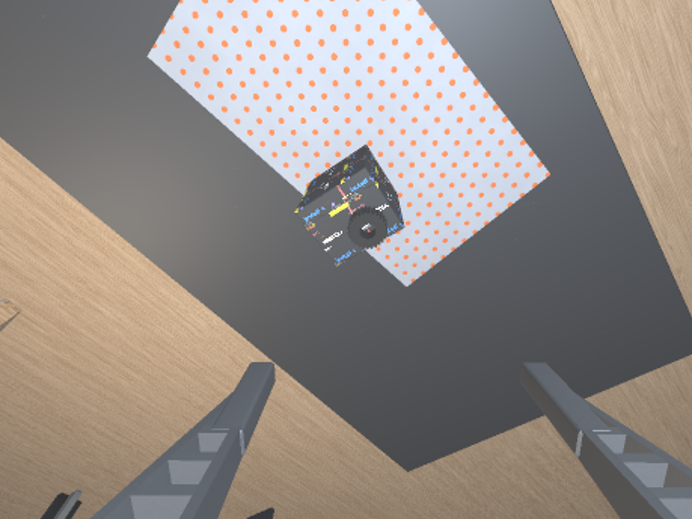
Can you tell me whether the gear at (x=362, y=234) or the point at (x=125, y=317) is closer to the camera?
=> The gear at (x=362, y=234).
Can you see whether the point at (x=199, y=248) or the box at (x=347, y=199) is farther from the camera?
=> Probably the point at (x=199, y=248).
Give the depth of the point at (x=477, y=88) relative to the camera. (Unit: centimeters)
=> Approximately 33.8 cm.
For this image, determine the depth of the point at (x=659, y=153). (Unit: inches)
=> It's about 39.0 in away.
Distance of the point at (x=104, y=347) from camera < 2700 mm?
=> Yes.
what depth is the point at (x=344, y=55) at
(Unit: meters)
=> The camera is 0.332 m from the point at (x=344, y=55).
